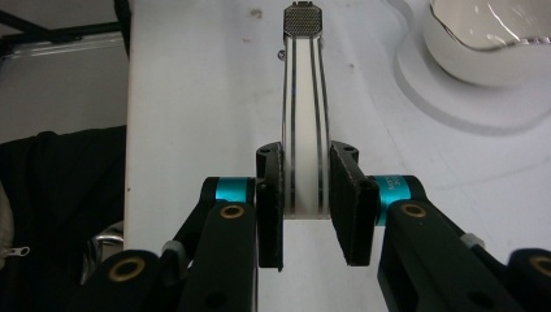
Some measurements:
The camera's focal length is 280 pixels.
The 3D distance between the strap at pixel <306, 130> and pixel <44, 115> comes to 133.1 centimetres.
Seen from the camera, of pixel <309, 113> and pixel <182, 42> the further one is pixel <182, 42>.
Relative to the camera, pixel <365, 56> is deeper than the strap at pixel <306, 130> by 24.3 centimetres.
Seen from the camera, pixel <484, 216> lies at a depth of 23.8 centimetres.
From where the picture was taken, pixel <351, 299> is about 21.3 centimetres away.
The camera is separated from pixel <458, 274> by 4.7 centimetres.
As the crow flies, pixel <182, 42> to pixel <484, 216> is 38.0 centimetres.
